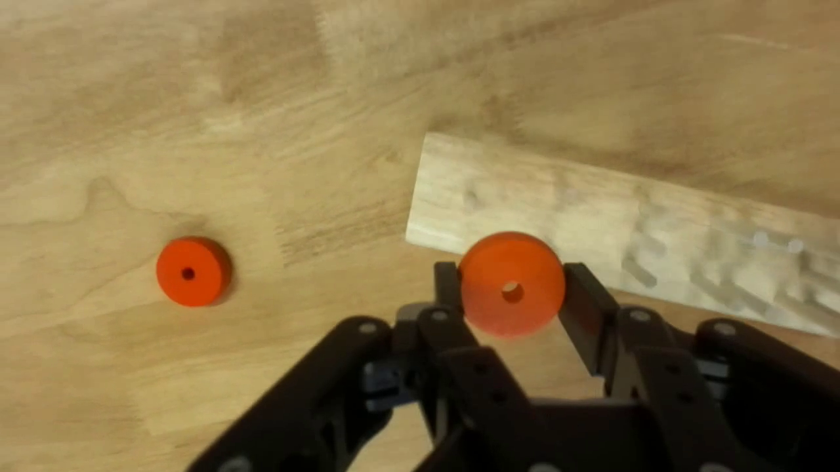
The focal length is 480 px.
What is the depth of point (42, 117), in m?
0.25
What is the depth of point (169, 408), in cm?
27.8
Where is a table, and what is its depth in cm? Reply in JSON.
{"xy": [98, 394], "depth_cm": 27.9}
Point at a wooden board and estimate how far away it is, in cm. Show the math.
Position in the image: (590, 226)
Edges: (620, 290), (645, 177)
Apparent size = √((645 - 620)² + (290 - 177)²) = 116 px
Physical size ≈ 5.5 cm
Distance from the camera = focal length · physical size / apparent size = 480 · 5.5 / 116 = 22.8 cm
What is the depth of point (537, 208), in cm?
23.0
